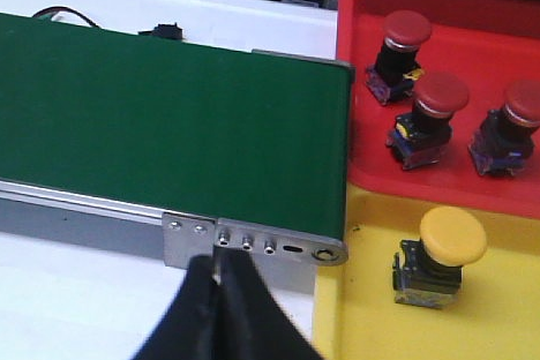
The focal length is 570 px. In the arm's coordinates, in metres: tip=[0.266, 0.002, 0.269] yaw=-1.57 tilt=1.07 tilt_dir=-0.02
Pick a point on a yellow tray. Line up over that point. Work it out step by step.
Yellow tray: pixel (495, 352)
Where the gripper would land: below the picture
Offset right in the picture ≈ 0.180 m
Offset up in the picture ≈ 0.084 m
Picture right, in the arm's axes = (cos(yaw), sin(yaw)) = (cos(-1.57), sin(-1.57)) = (0.001, -1.000)
Picture up, in the arm's axes = (-sin(yaw), cos(yaw)) = (1.000, 0.001)
Move = offset right × picture right + offset up × picture up = 0.180 × (0.001, -1.000) + 0.084 × (1.000, 0.001) = (0.084, -0.180) m
Goal = tip + move = (0.266, 0.002) + (0.084, -0.180) = (0.350, -0.178) m
Distance to move = √(0.084² + (-0.180)²) = 0.199 m
Already lined up (within 0.02 m)? 0.199 ≥ 0.02, so no
